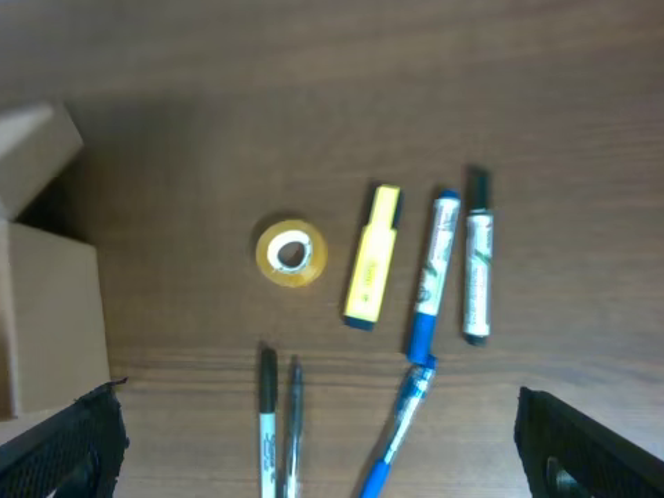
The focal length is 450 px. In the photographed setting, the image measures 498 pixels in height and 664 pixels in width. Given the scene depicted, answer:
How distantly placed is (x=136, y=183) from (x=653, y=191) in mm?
440

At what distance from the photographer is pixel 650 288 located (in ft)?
1.132

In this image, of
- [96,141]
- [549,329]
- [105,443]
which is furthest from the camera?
[96,141]

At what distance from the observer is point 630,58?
1.232 feet

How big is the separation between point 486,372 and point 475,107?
0.220 metres

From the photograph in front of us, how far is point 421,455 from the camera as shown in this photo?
345mm

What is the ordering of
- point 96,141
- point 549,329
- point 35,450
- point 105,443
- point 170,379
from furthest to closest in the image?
point 96,141 > point 170,379 > point 549,329 > point 105,443 > point 35,450

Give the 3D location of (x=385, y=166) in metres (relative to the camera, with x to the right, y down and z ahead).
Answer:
(0.045, -0.070, 0.386)

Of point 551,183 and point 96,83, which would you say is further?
point 96,83

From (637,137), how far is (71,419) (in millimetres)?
428

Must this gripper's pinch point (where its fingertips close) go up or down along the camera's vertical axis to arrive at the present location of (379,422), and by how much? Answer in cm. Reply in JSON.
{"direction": "down", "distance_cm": 10.2}

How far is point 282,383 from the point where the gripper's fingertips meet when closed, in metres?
0.285

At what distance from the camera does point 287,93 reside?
1.338ft

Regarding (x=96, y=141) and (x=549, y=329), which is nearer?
(x=549, y=329)

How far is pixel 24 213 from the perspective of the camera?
420mm

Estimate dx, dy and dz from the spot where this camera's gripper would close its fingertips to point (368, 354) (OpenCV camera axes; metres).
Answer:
(0.031, 0.050, 0.267)

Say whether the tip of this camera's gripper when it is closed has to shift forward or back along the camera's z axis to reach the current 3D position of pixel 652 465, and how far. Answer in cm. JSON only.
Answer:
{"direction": "back", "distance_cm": 3.1}

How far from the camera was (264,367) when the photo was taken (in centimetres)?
36.0

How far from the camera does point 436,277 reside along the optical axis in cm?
35.1

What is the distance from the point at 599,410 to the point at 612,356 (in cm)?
4.1

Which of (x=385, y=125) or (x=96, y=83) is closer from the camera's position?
(x=385, y=125)

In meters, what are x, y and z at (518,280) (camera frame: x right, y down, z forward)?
(0.147, 0.025, 0.357)

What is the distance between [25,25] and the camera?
1.498 feet

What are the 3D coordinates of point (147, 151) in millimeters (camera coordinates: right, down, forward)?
(-173, -91, 416)

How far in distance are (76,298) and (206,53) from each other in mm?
253

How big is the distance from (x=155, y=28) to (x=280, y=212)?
0.231 meters

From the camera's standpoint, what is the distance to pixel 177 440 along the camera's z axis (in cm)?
36.9
